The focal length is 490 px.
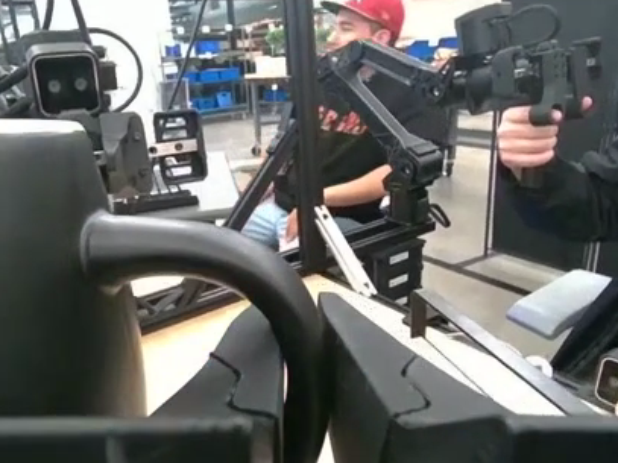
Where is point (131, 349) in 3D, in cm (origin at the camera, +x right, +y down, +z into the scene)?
(-3.4, 2.3, 9.1)

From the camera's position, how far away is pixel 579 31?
6.742 feet

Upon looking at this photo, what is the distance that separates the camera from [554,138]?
0.708 m

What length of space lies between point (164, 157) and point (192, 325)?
0.327m

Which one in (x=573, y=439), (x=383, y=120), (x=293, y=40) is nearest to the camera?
(x=573, y=439)

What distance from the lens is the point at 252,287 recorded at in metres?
0.083

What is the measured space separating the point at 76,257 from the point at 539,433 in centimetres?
7.0

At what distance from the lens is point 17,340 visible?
0.236 ft

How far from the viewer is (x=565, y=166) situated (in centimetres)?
78.1

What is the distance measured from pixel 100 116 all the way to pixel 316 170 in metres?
0.405

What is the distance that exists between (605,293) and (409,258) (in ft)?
1.034

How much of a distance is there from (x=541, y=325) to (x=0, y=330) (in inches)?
38.90

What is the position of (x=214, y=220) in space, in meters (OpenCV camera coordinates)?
(-0.162, -0.018, 0.828)

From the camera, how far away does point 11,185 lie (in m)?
0.072

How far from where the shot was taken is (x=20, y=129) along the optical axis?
0.241 feet

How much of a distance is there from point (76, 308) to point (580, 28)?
239.8 centimetres

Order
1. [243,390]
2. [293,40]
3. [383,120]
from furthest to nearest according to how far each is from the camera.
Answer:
[383,120]
[293,40]
[243,390]

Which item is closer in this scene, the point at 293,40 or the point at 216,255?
the point at 216,255

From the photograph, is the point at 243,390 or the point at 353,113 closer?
the point at 243,390

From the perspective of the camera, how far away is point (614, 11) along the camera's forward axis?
6.467ft

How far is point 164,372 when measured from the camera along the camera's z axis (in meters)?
0.548

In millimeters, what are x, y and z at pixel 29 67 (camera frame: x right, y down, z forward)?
(-202, -119, 334)

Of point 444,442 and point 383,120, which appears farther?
point 383,120
